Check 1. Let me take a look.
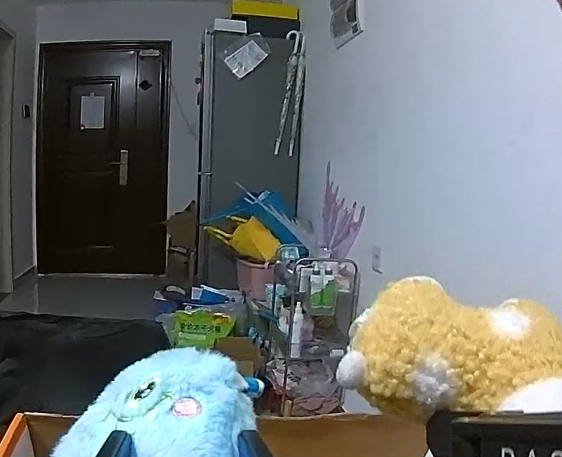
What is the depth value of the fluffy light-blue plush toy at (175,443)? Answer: Roughly 14.0 centimeters from the viewpoint.
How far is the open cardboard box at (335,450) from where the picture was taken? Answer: About 36.5 centimeters from the camera.
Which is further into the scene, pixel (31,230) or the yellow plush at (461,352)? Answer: Pixel (31,230) is further.
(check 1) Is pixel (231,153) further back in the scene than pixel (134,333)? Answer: Yes
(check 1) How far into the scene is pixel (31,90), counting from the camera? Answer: Approximately 413.6 centimeters.
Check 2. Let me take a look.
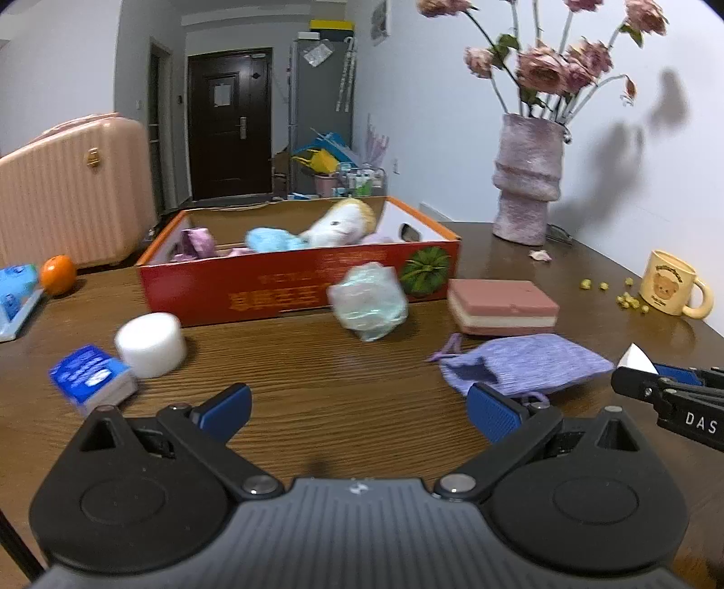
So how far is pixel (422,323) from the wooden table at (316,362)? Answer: I'd say 11.8 centimeters.
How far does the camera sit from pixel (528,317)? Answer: Pixel (528,317) sits about 29.6 centimeters away.
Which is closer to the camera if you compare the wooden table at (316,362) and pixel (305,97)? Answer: Closer: the wooden table at (316,362)
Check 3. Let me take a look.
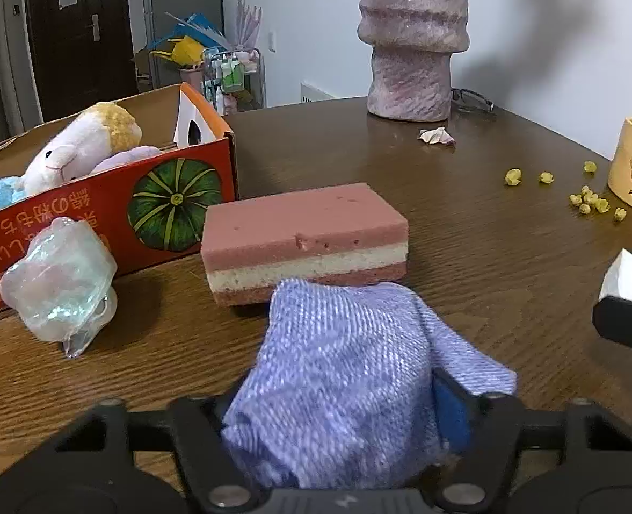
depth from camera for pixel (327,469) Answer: It's about 8.4 centimeters away.
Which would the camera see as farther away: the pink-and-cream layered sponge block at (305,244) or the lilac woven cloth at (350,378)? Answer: The pink-and-cream layered sponge block.
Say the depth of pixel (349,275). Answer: Close to 19.6 centimeters.
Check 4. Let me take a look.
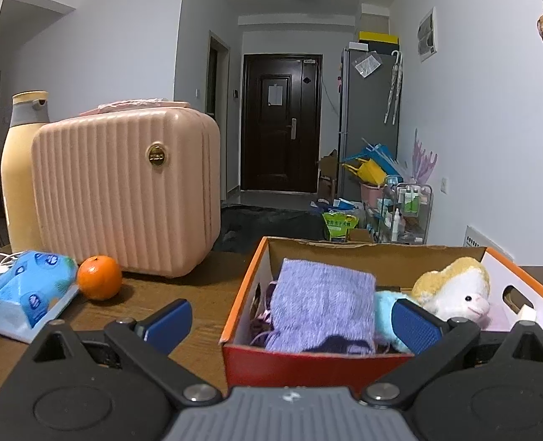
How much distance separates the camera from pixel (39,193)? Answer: It's roughly 40.5 centimeters from the lens.
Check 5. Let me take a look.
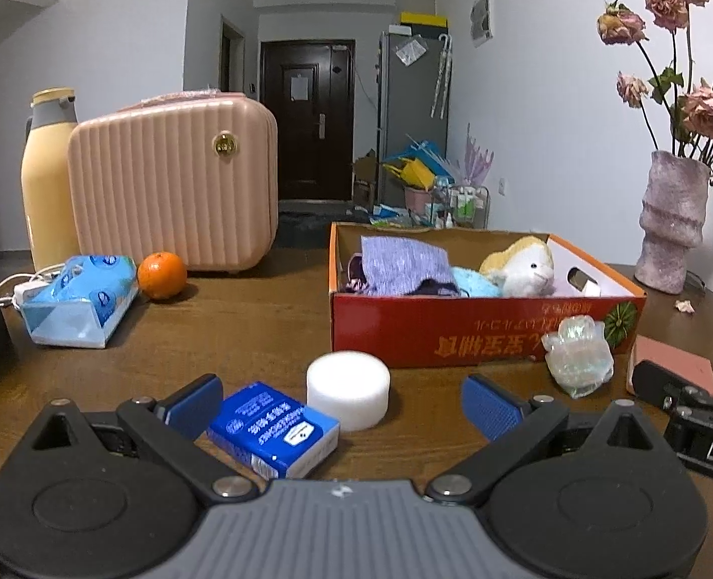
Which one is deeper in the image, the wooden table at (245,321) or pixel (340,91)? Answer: Pixel (340,91) is deeper.
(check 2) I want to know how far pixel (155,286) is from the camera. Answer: About 27.8 centimeters.
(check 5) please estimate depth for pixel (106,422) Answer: Estimated at 7.9 centimeters.
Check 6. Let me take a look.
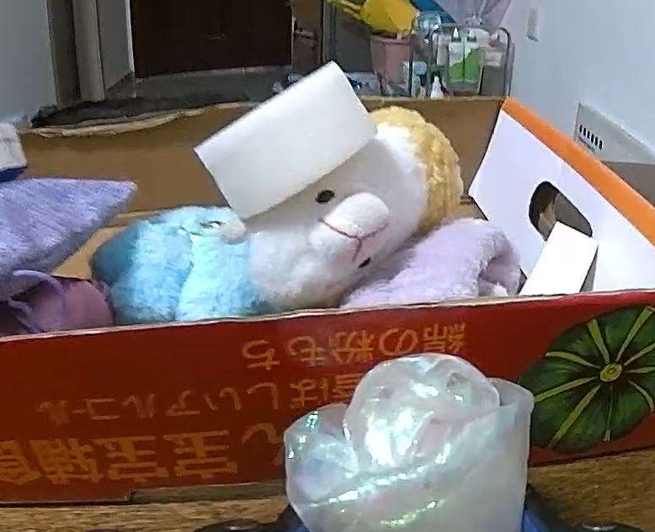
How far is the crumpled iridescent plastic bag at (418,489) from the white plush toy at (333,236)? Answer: 11.3 centimeters or so.
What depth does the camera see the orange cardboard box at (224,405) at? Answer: Its depth is about 17.0 centimeters.
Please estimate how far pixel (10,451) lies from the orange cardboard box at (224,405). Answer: 7.4 centimeters or so.
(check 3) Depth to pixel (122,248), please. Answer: I'd estimate 22.5 centimeters.
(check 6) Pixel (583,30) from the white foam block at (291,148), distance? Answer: Best guess: 135.2 centimeters.
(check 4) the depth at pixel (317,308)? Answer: Around 22.6 centimeters.
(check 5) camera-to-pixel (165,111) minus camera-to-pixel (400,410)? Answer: Just about 11.9 centimeters.
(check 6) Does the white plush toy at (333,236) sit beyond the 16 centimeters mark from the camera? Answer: Yes
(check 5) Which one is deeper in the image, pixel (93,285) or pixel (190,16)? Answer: Pixel (190,16) is further.
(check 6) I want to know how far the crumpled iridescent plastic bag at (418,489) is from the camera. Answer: The depth is 11.2 centimeters.
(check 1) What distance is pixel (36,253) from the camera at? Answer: 438.4 centimeters, roughly.
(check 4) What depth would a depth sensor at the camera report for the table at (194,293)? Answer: The camera is 40.4 centimeters from the table at (194,293).
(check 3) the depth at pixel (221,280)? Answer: Maybe 18.6 centimeters.
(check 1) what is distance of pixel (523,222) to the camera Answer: Its depth is about 104.0 centimeters.
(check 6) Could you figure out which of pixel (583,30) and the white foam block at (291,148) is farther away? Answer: Pixel (583,30) is farther.
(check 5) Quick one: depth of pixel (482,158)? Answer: 209.2 centimeters or so.
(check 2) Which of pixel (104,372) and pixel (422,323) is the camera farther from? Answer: I'd go with pixel (422,323).
